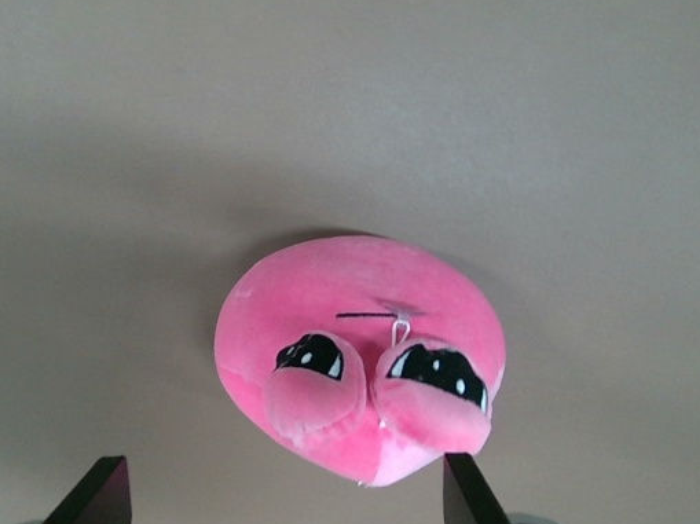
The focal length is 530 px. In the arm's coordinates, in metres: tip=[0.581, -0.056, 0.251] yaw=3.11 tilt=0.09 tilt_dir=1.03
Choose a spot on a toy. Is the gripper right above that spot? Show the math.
Toy: at (361, 351)
Where the gripper would land: (304, 366)
Gap right in the picture ≈ 0.026 m
Gap up in the picture ≈ -0.004 m
Picture right, in the arm's axes = (cos(yaw), sin(yaw)) = (cos(3.11), sin(3.11)) = (-1.000, 0.032)
Picture up, in the arm's axes = (-sin(yaw), cos(yaw)) = (-0.032, -1.000)
Move = gap right × picture right + gap up × picture up = 0.026 × (-1.000, 0.032) + (-0.004) × (-0.032, -1.000) = (-0.026, 0.005) m
Target = tip + move = (0.581, -0.056) + (-0.026, 0.005) = (0.555, -0.051) m
Distance to move = √((-0.026)² + 0.005²) = 0.026 m
Lined up (within 0.02 m)? 0.026 ≥ 0.02, so no
